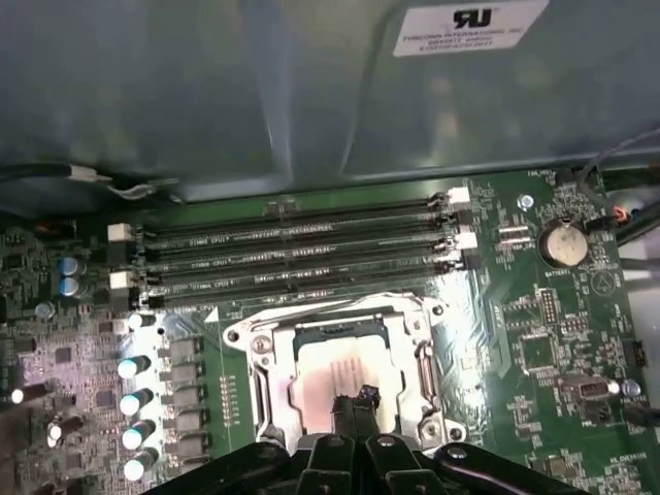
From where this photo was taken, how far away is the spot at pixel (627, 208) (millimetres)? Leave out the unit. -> 221
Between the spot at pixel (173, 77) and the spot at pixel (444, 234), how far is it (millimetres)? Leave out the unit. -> 134
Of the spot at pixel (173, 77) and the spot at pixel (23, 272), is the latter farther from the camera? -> yep
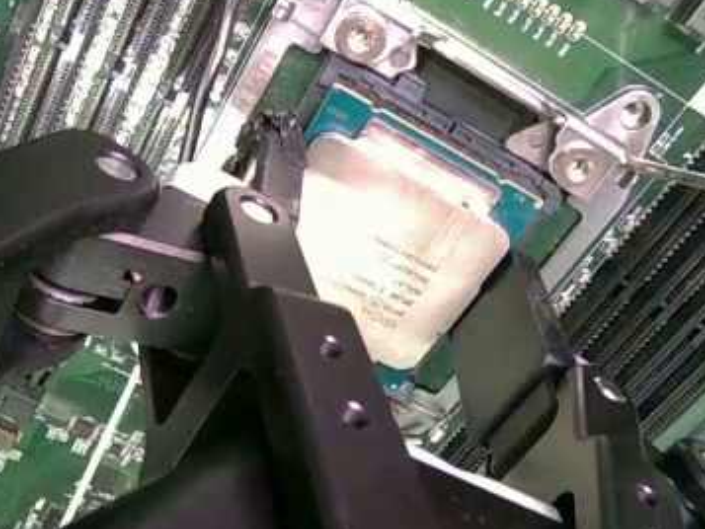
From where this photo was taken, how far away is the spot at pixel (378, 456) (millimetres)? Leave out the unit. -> 77
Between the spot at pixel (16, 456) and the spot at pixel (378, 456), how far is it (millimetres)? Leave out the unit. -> 148
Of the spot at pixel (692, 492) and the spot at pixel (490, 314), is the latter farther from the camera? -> yep
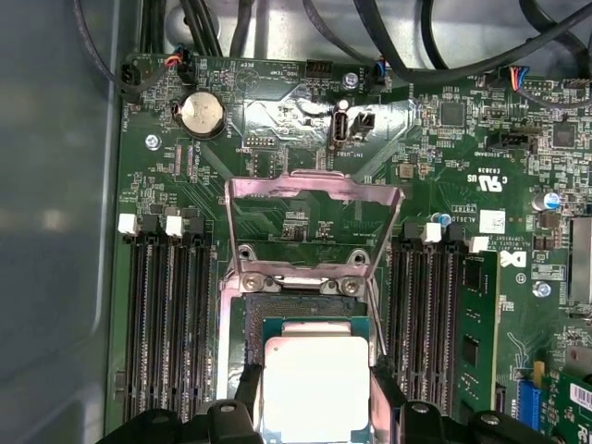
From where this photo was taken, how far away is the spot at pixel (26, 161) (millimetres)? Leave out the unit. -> 119
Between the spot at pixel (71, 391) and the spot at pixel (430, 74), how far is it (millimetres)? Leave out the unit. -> 214
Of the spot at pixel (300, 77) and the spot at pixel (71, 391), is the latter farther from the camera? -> nope
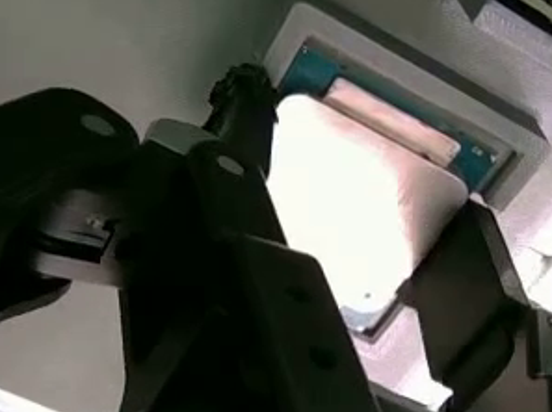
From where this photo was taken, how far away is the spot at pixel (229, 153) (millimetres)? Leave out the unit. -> 117
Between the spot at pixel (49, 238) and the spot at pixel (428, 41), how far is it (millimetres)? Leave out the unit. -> 83
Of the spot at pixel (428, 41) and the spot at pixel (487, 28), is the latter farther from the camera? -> nope
